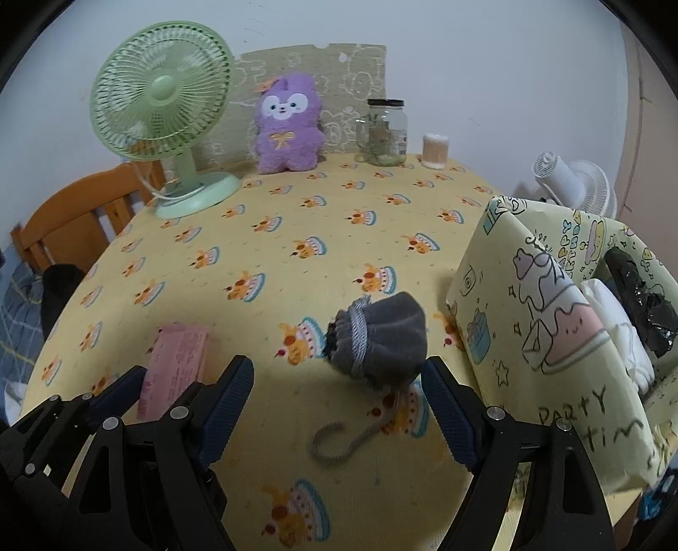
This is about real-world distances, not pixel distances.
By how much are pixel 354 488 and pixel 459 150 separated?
716mm

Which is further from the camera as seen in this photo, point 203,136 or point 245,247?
point 203,136

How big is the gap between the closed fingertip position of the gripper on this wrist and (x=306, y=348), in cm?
5.1

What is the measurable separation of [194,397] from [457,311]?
16.3 cm

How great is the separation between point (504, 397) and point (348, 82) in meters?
0.611

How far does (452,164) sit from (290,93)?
0.382 m

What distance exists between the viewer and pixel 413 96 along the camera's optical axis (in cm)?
46.1

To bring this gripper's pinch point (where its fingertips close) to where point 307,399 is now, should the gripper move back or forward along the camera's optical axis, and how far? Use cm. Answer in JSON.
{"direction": "forward", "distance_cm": 1.9}

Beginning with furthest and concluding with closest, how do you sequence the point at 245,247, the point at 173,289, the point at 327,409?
1. the point at 245,247
2. the point at 173,289
3. the point at 327,409

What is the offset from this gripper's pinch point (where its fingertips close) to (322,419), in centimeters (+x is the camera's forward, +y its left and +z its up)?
(0.8, 0.9, -3.8)

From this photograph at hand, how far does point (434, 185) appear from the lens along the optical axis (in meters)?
0.392

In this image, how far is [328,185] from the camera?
1.295 ft

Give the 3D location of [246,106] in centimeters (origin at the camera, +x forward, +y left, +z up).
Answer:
(44.8, 20.0, 40.9)

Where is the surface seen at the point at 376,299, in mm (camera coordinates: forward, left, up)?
(208, -31, -7)

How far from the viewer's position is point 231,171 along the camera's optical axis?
1.625 ft

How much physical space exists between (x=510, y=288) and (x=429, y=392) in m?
0.062

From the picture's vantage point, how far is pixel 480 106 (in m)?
0.465

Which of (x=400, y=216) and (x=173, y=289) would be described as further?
(x=400, y=216)

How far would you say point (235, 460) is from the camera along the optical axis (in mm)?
118

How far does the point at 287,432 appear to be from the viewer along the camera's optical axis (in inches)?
5.20

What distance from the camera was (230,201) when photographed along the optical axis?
0.379 meters

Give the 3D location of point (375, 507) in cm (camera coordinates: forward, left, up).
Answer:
(9.7, -2.0, -11.0)

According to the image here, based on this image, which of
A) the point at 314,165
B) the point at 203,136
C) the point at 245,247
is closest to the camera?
the point at 245,247

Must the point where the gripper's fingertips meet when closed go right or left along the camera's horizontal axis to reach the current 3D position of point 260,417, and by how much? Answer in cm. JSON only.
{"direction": "left", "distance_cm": 4.7}

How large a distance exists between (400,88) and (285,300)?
55.5 cm

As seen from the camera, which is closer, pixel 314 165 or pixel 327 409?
pixel 327 409

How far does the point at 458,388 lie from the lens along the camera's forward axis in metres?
0.083
